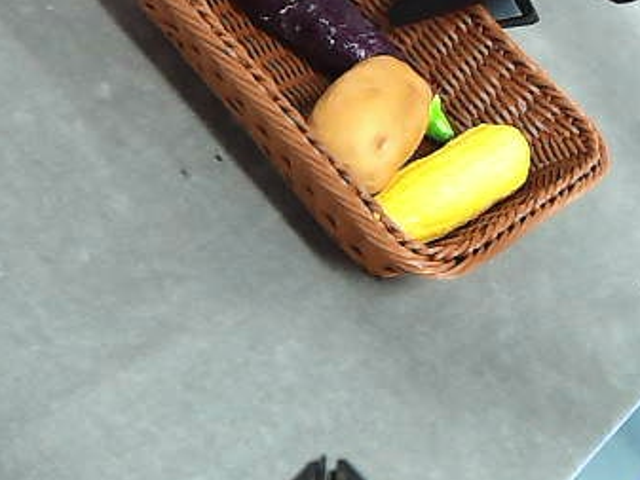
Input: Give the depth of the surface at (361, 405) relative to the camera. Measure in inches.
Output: Close to 16.5in.
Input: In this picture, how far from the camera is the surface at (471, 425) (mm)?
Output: Somewhere near 438mm.
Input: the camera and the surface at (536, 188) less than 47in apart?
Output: yes
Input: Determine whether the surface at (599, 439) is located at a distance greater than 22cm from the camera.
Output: yes
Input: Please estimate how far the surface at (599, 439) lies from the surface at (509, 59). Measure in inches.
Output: About 9.2in.
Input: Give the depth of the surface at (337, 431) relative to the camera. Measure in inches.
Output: Around 15.9in.
